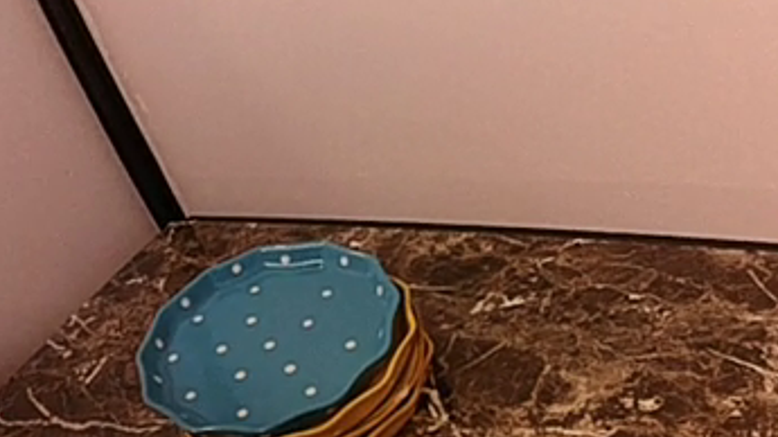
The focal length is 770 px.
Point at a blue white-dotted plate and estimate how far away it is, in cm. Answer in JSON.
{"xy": [273, 341], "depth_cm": 55.4}
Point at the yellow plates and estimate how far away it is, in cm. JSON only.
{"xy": [352, 431], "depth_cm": 48.8}
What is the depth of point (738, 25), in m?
0.480
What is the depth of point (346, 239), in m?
0.764
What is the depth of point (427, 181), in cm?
73.5
